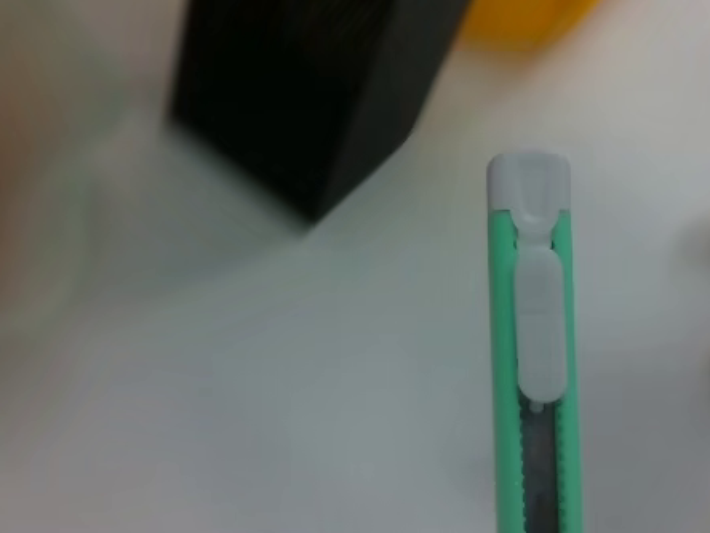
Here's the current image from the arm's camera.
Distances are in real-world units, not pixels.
pixel (709, 160)–pixel (331, 357) distance ... 20.8 centimeters
camera-to-pixel (584, 260) distance ... 37.6 centimeters
farther from viewpoint pixel (69, 429) vs pixel (709, 160) ... pixel (709, 160)
pixel (69, 429) to pixel (456, 285) dist ... 14.4 centimeters
camera-to-pixel (331, 357) distance ... 32.0 centimeters
est. distance pixel (434, 450) to pixel (584, 260) ... 10.9 centimeters
